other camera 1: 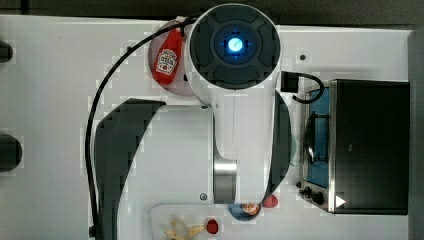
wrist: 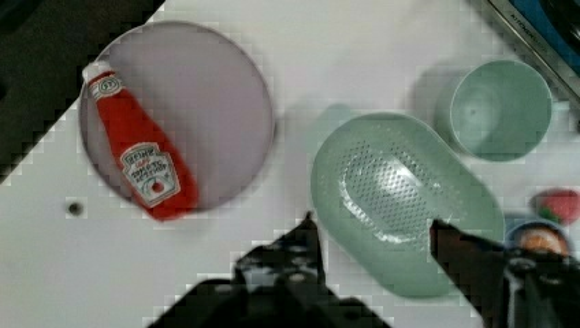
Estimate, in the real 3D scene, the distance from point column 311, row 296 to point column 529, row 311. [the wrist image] 6.2 cm
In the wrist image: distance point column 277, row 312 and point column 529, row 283 6.9 cm
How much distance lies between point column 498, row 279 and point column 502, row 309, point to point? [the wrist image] 0.9 cm
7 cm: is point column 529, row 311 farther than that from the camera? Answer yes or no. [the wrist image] yes
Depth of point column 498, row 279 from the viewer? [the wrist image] 12.9 cm
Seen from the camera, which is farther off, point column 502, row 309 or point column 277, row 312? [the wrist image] point column 502, row 309
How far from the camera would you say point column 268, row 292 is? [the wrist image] 10.9 cm
